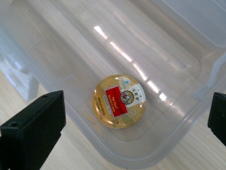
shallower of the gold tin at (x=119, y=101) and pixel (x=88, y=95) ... gold tin at (x=119, y=101)
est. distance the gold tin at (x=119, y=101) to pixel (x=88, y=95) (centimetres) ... 5
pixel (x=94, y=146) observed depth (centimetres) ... 21
